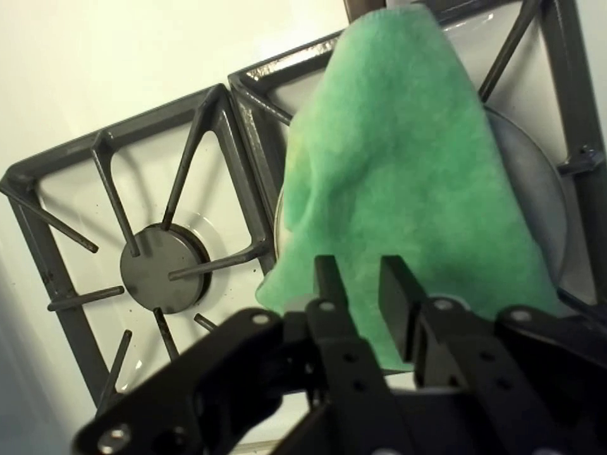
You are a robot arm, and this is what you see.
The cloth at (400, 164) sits 185 mm from the camera.
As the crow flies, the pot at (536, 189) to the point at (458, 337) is 164 mm.
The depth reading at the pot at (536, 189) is 243 mm.
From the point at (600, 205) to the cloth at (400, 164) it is 215 mm.
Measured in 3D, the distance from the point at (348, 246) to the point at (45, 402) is 441 mm.
